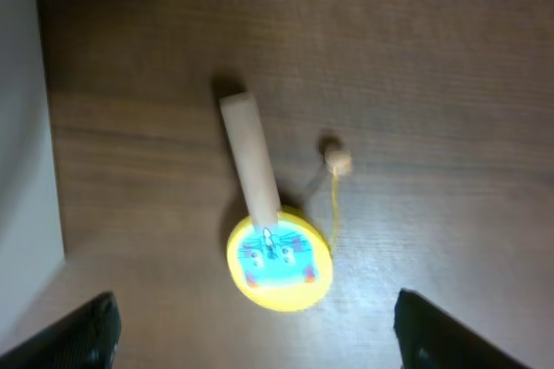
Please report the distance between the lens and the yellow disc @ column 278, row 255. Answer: Roughly 16cm.
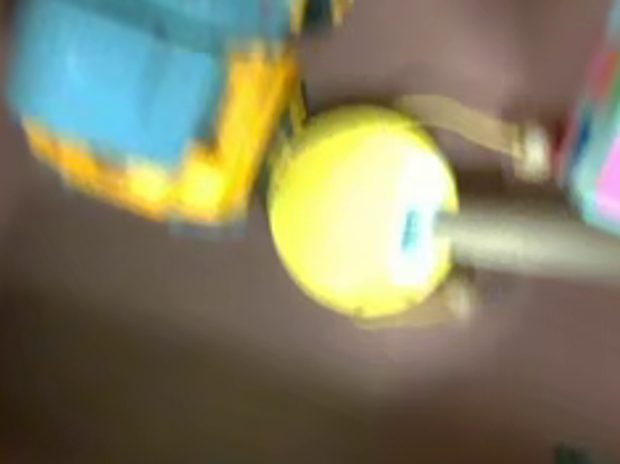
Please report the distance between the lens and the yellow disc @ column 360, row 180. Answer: Roughly 22cm.
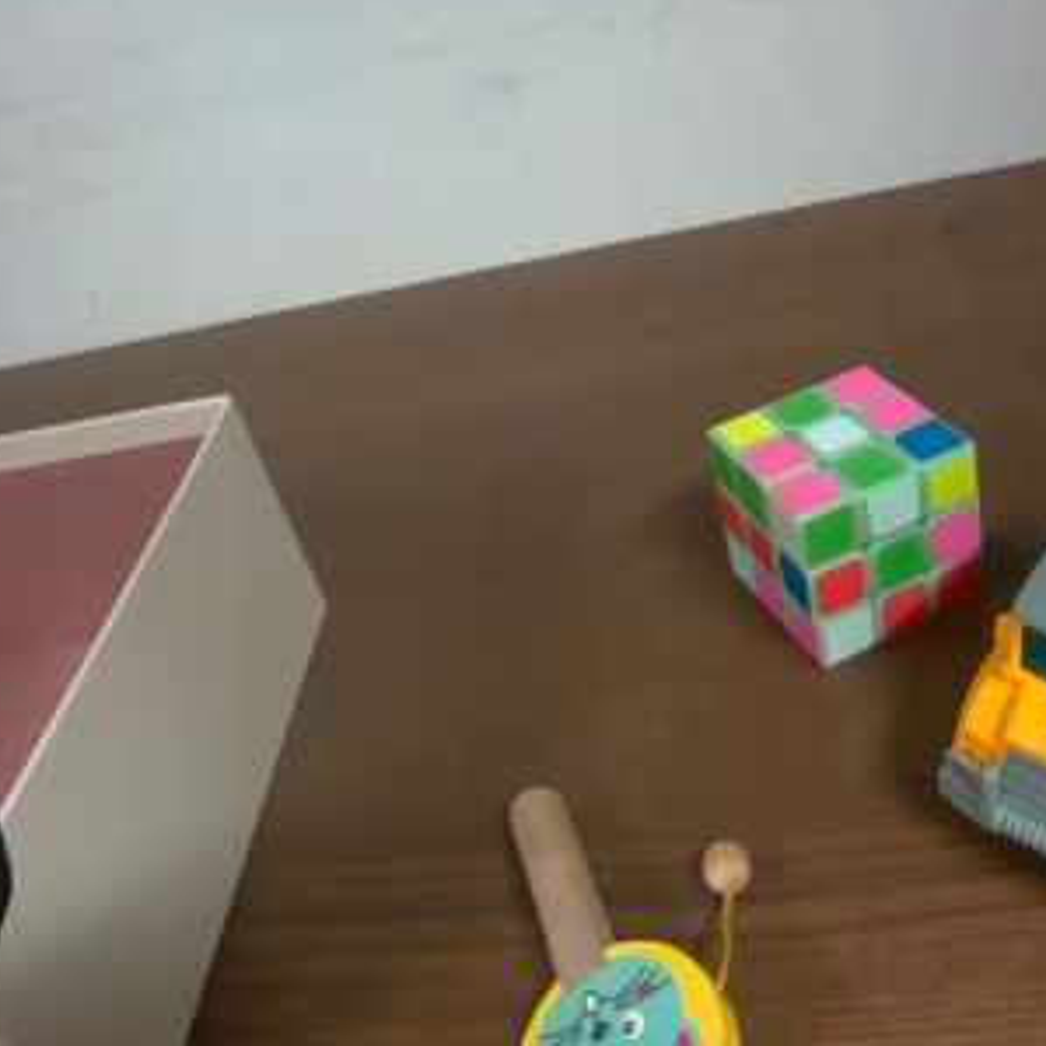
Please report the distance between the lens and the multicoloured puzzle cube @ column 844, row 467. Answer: Roughly 31cm.
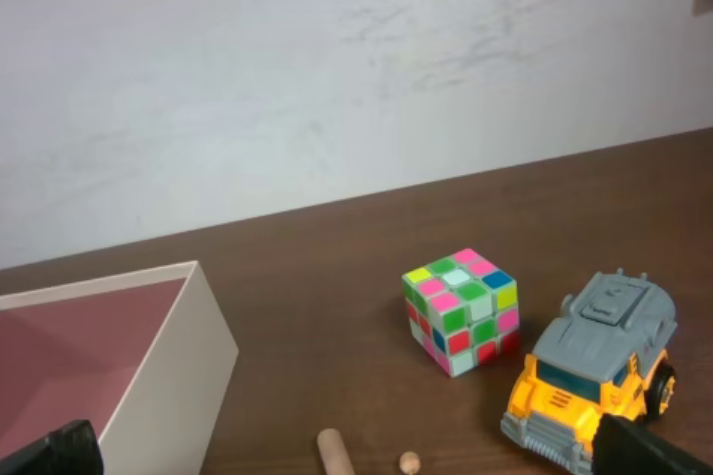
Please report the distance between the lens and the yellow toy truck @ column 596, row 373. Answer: Roughly 22cm.
